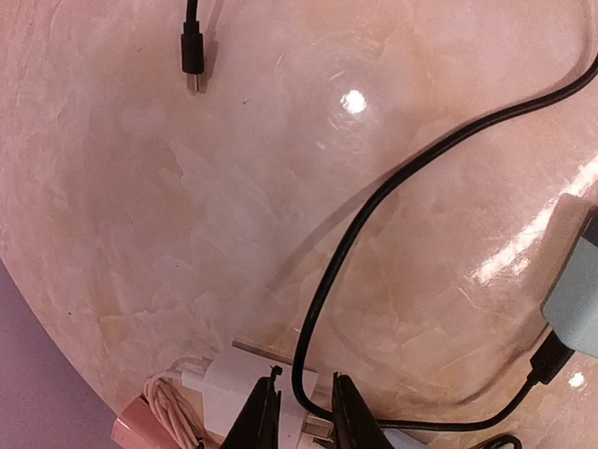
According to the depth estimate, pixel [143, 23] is 112 mm from the camera.
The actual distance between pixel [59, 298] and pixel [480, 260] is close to 238 mm.
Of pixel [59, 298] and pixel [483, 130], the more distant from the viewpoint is pixel [59, 298].
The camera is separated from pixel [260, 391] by 82 mm.
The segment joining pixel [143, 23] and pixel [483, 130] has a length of 139 mm.
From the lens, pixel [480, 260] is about 102 mm away.
